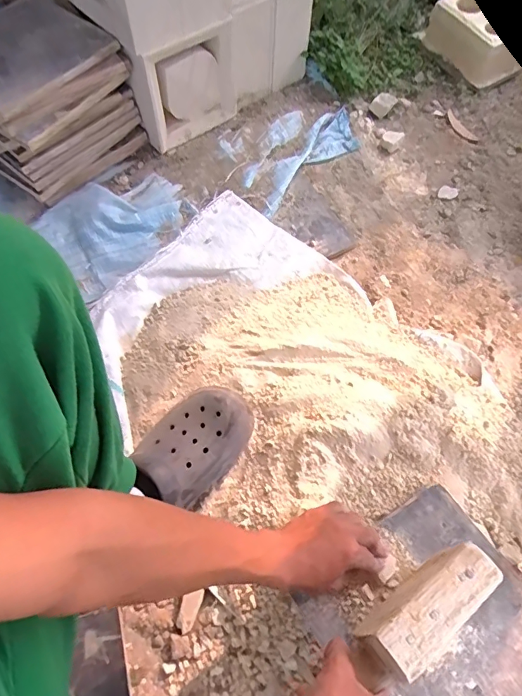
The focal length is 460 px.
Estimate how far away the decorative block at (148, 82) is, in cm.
90.5
